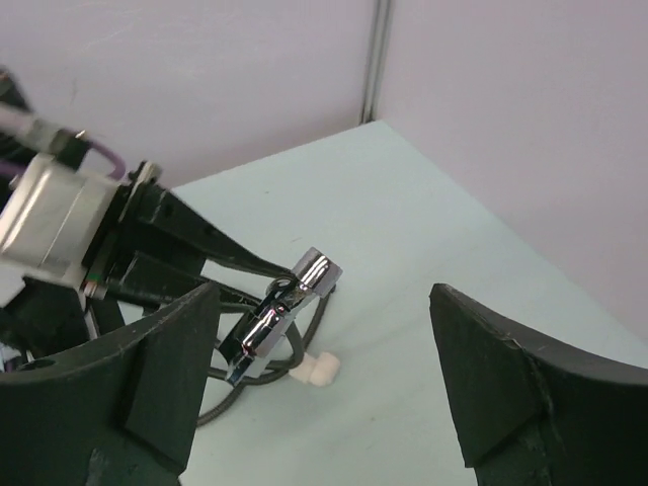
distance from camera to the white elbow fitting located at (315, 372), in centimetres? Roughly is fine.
roughly 54 cm
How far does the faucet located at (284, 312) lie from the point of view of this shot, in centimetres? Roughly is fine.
roughly 22 cm
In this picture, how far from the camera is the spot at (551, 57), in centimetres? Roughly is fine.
roughly 59 cm
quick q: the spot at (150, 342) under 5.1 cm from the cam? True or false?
false
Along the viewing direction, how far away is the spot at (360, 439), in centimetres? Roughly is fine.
roughly 52 cm
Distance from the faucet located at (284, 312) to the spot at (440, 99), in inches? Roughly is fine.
roughly 29 in
